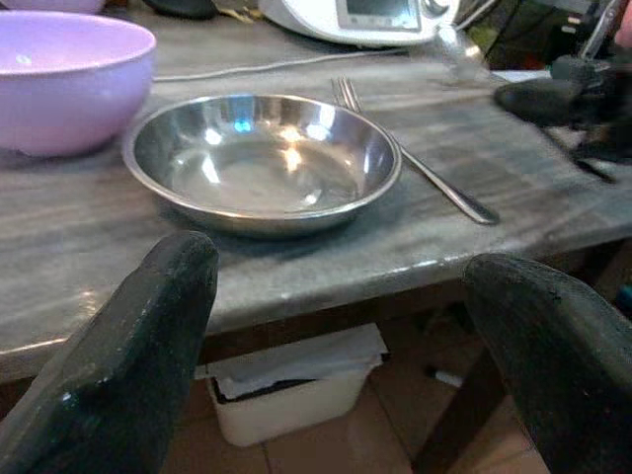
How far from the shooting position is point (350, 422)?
85.6 cm

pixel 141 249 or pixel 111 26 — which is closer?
pixel 141 249

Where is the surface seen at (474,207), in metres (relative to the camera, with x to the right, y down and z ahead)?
(0.095, -0.017, 0.245)

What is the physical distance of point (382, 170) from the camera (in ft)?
0.794

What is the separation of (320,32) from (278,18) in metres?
0.087

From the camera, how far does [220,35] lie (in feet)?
1.761

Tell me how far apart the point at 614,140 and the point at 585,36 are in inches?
19.83

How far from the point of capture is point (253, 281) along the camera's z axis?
0.184m

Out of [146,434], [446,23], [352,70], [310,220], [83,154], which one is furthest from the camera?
[446,23]

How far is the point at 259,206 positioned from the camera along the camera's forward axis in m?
0.229

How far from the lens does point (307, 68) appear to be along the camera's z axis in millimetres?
444

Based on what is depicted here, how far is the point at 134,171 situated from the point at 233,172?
0.219 feet

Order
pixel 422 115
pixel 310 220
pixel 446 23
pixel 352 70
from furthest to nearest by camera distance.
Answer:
1. pixel 446 23
2. pixel 352 70
3. pixel 422 115
4. pixel 310 220

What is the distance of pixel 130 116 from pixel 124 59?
3.7 cm

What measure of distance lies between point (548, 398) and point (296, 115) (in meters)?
0.245

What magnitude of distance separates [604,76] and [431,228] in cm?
13.7

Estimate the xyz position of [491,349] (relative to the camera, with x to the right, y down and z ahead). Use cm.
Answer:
(3.9, 2.6, 9.1)

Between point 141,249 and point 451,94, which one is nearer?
point 141,249

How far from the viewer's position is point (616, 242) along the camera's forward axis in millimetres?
280

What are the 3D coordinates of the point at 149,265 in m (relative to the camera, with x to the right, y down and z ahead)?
(-0.033, 0.006, 0.078)

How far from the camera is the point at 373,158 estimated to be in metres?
0.257

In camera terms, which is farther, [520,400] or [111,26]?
[111,26]

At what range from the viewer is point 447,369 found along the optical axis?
0.958 m
